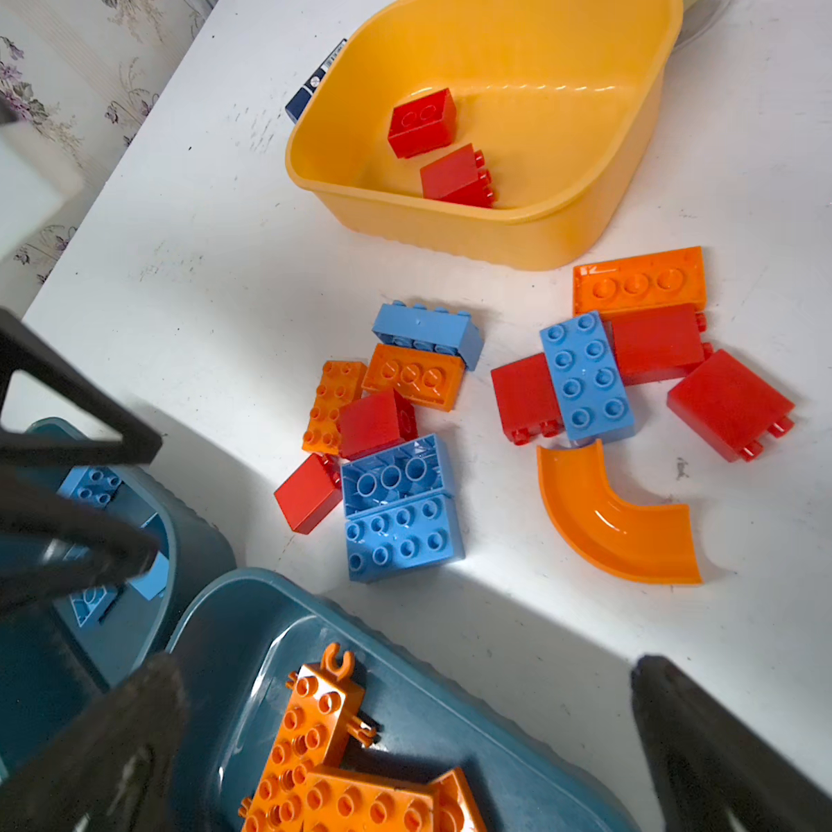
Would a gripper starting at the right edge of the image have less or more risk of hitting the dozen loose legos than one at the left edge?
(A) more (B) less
(A)
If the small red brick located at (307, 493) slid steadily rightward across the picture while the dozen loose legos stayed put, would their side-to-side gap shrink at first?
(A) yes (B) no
(A)
